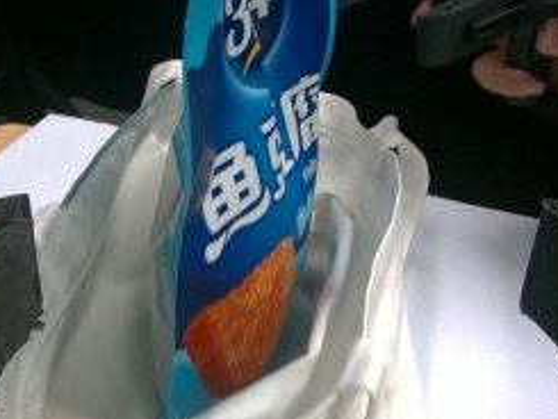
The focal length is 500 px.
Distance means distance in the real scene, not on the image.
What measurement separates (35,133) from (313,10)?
1.151ft

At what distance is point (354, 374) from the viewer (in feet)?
0.52

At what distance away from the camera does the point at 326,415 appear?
15.0cm

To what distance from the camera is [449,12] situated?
207 millimetres

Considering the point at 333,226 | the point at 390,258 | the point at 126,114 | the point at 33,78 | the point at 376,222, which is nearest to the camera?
the point at 390,258

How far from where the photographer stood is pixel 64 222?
189mm

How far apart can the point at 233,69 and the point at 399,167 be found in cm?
13.9

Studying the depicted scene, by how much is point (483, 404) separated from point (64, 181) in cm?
34.9

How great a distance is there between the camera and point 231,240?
0.19 metres

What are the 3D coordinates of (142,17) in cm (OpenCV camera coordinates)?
(-36.3, -51.0, 127.0)

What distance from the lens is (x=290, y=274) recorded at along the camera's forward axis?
24.6cm

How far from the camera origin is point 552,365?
12.61 inches

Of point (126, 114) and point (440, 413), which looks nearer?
point (440, 413)

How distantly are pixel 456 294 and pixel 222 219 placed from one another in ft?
0.76

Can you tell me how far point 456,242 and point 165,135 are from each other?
0.24 m

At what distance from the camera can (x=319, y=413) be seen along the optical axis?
0.15 metres

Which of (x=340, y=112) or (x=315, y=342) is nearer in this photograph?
(x=315, y=342)

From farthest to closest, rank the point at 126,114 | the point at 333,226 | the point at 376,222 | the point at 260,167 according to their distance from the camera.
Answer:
the point at 126,114 → the point at 333,226 → the point at 376,222 → the point at 260,167

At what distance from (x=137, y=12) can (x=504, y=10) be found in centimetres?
123.4

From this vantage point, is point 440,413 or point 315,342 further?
point 440,413

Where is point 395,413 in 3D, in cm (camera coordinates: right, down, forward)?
(3.6, 6.4, 16.1)

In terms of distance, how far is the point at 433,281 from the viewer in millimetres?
366

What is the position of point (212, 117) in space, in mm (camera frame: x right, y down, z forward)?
(-22, -30, 161)
